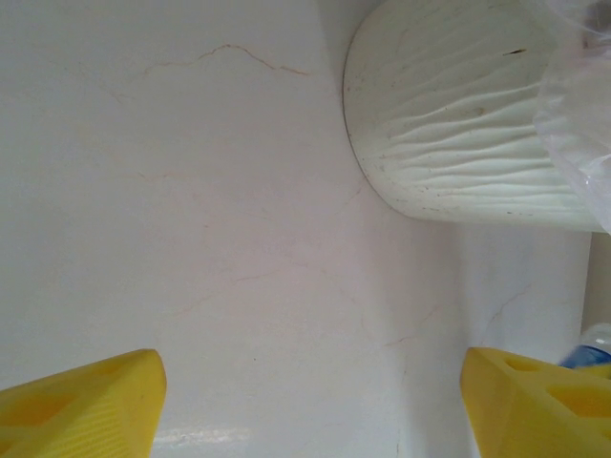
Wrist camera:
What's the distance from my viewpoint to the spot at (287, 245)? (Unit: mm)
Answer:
I'd say 293 millimetres.
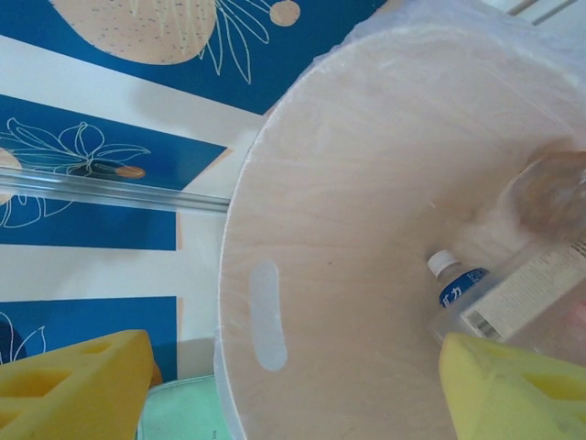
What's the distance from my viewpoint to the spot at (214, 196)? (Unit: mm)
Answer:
I'd say 930 millimetres.
